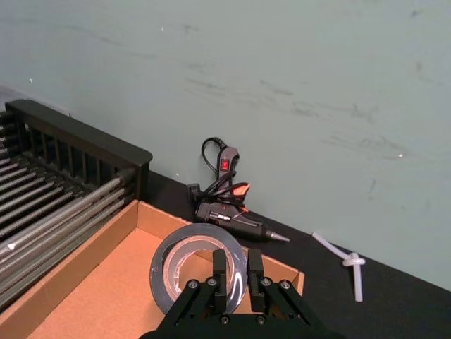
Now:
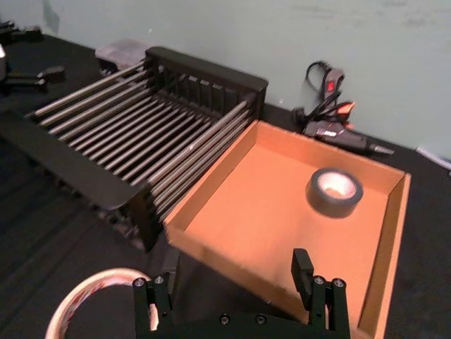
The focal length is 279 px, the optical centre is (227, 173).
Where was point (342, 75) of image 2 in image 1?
[237, 154]
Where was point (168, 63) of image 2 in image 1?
[34, 121]
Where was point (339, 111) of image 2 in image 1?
[234, 192]
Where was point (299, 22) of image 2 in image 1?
[194, 96]
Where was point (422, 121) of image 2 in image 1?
[315, 207]
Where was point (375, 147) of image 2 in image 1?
[271, 234]
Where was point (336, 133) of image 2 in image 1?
[230, 217]
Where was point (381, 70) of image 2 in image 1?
[275, 153]
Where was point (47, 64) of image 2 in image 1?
out of view
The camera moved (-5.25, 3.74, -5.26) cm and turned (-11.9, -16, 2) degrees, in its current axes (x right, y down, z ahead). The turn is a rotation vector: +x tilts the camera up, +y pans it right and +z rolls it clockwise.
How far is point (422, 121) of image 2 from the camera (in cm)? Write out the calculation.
Same point in image 1: (315, 207)
Lens distortion: small
With the camera's turn undone = (315, 207) rotated by (11.9, 16, -2) degrees = (412, 144)
Parallax in y = 144 - 121 = 23 px
Pixels from centre = 144 - 173 = -29 px
Depth = (focal length * move down - pixels from centre * move ahead) / parallax = (279 * 3.74 - (-29) * (-5.26)) / 23 = (1043.46 - 152.54) / 23 = 890.92 / 23 = 38.7 cm
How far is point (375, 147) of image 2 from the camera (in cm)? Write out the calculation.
Same point in image 1: (271, 234)
Lens distortion: small
With the camera's turn undone = (271, 234) rotated by (11.9, 16, -2) degrees = (356, 174)
Parallax in y = 174 - 147 = 27 px
Pixels from centre = 174 - 173 = 1 px
Depth = (focal length * move down - pixels from centre * move ahead) / parallax = (279 * 3.74 - 1 * (-5.26)) / 27 = (1043.46 - (-5.26)) / 27 = 1048.72 / 27 = 38.8 cm
